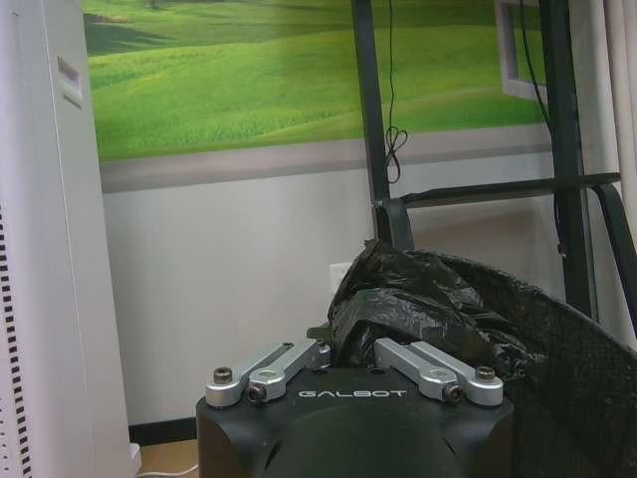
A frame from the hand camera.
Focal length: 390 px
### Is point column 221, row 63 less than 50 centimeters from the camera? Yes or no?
no

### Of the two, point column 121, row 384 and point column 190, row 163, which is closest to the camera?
point column 121, row 384

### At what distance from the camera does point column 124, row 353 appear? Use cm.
~104.8 centimeters

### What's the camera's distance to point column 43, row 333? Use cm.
~56.0 centimeters

